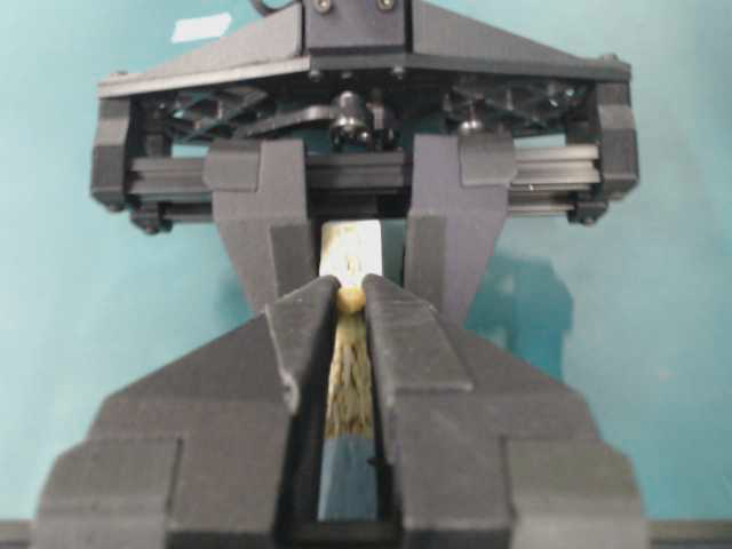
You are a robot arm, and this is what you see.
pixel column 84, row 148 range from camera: 30.1 centimetres.
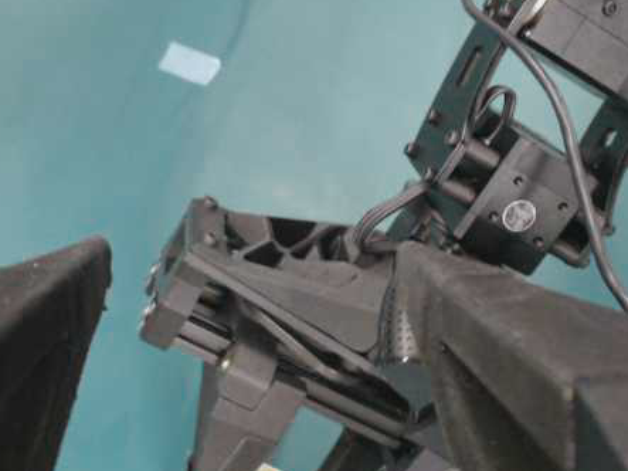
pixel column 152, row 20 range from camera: 44.7 centimetres.
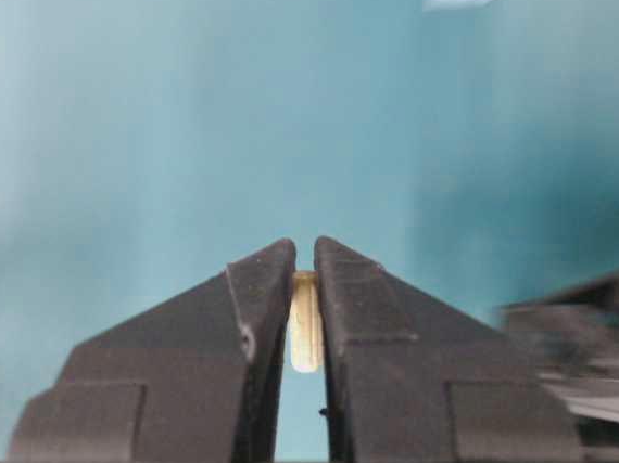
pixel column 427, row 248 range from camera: 27.7 centimetres.
